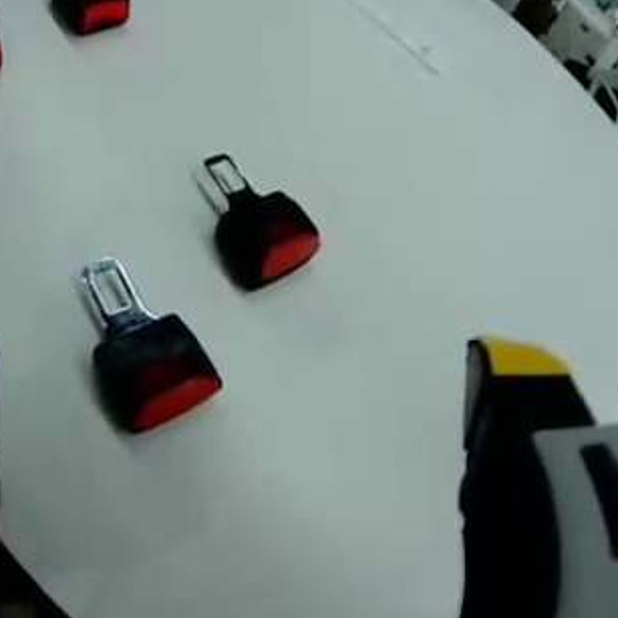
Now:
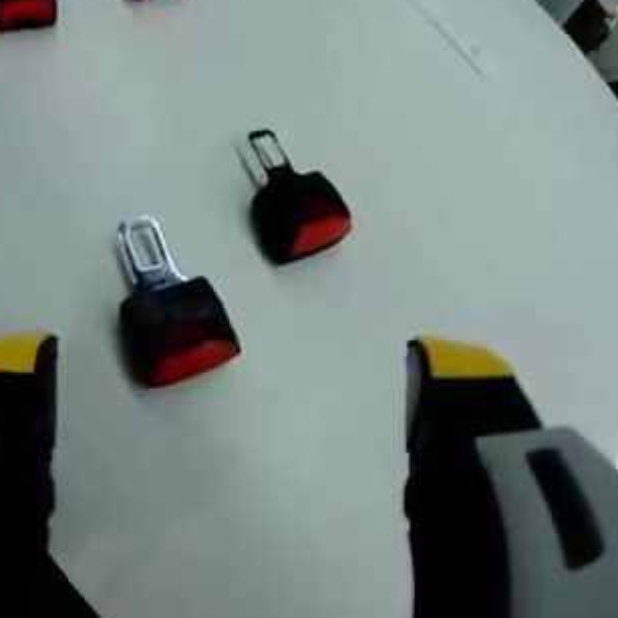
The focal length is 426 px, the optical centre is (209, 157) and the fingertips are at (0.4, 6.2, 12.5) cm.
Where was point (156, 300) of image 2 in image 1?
[129, 343]
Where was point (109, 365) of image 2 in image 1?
[89, 411]
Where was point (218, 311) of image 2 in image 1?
[193, 345]
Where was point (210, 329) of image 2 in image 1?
[187, 365]
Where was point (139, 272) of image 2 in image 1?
[109, 316]
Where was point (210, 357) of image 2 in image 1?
[191, 395]
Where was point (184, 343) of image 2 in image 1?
[163, 384]
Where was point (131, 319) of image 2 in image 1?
[106, 363]
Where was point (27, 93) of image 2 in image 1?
out of view
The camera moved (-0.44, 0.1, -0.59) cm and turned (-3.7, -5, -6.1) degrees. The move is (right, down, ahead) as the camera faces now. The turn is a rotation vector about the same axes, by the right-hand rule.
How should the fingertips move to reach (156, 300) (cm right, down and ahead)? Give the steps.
Match in image 1: (129, 343)
Lens distortion: too large to triangulate
Depth ≈ 19.3 cm
Right of the camera ≈ -2.5 cm
Down from the camera ≈ 6.8 cm
From the fingertips = (right, down, depth) - fingertips = (-2.5, 6.8, 19.3) - (0.4, 6.2, 12.5) = (-2.9, 0.6, 6.8) cm
If I closed now, would that point be between the fingertips? no
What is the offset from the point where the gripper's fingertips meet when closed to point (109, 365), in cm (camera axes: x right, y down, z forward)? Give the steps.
Match in image 1: (89, 411)
Lens distortion: too large to triangulate
Depth ≈ 18.9 cm
Right of the camera ≈ -5.0 cm
Down from the camera ≈ 10.3 cm
From the fingertips = (right, down, depth) - fingertips = (-5.0, 10.3, 18.9) - (0.4, 6.2, 12.5) = (-5.4, 4.1, 6.4) cm
If I closed now, would that point be between the fingertips? no
